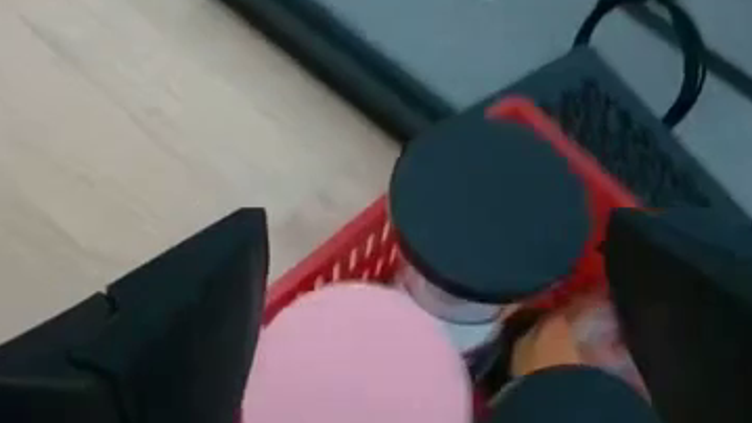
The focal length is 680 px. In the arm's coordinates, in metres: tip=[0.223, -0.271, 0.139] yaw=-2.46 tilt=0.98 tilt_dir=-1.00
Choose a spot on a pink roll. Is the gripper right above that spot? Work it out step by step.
Pink roll: at (350, 386)
Spot straight below the gripper: (391, 314)
Error right in the image ≈ -0.008 m
Error up in the image ≈ -0.015 m
Image right, in the arm's axes = (cos(yaw), sin(yaw)) = (cos(-2.46), sin(-2.46)) = (-0.777, -0.630)
Image up, in the arm's axes = (-sin(yaw), cos(yaw)) = (0.630, -0.777)
Move = error right · image right + error up · image up = -0.008 · (-0.777, -0.630) + (-0.015) · (0.630, -0.777) = (-0.003, 0.017) m
Target = tip + move = (0.223, -0.271) + (-0.003, 0.017) = (0.220, -0.254) m
Distance to move = √((-0.003)² + 0.017²) = 0.017 m
Lined up (within 0.02 m)? 0.017 < 0.02, so yes
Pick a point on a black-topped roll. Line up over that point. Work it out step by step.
Black-topped roll: at (493, 212)
Spot straight below the gripper: (391, 314)
Error right in the image ≈ 0.024 m
Error up in the image ≈ 0.023 m
Image right, in the arm's axes = (cos(yaw), sin(yaw)) = (cos(-2.46), sin(-2.46)) = (-0.777, -0.630)
Image up, in the arm's axes = (-sin(yaw), cos(yaw)) = (0.630, -0.777)
Move = error right · image right + error up · image up = 0.024 · (-0.777, -0.630) + 0.023 · (0.630, -0.777) = (-0.004, -0.033) m
Target = tip + move = (0.223, -0.271) + (-0.004, -0.033) = (0.219, -0.304) m
Distance to move = √((-0.004)² + (-0.033)²) = 0.033 m
Lined up already (within 0.02 m)? 0.033 ≥ 0.02, so no
